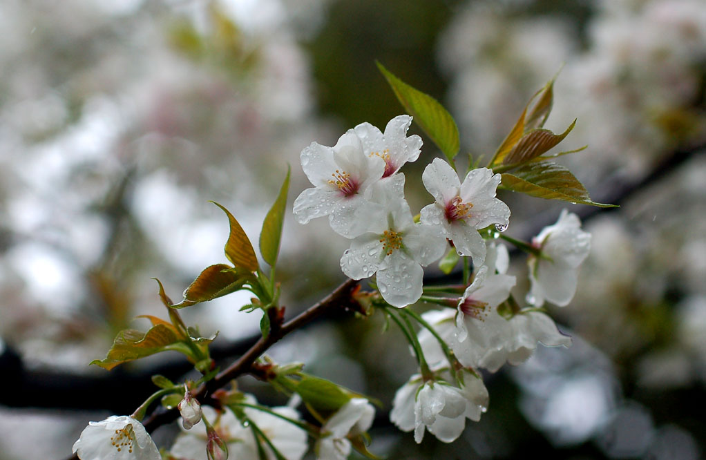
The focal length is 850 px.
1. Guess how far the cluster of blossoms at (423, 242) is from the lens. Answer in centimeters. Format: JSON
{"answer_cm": 23.3}
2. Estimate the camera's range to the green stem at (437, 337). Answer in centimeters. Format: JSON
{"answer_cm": 26.0}
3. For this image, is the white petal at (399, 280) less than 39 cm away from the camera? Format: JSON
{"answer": true}
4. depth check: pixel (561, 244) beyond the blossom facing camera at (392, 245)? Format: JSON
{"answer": true}
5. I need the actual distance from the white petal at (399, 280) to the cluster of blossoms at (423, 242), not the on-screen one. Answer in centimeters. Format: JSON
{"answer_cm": 1.2}
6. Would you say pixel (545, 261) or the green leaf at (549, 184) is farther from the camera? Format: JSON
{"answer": "pixel (545, 261)"}
